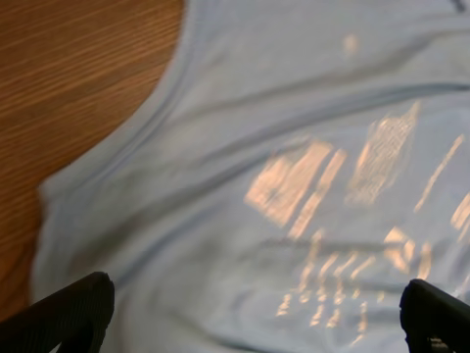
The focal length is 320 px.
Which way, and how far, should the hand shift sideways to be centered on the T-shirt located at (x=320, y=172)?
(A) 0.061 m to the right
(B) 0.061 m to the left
A
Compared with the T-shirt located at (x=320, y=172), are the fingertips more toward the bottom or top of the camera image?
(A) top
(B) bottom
B
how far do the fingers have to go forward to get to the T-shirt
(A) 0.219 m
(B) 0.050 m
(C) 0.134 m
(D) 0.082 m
A
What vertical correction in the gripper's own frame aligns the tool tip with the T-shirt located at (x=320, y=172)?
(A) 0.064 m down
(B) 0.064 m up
A
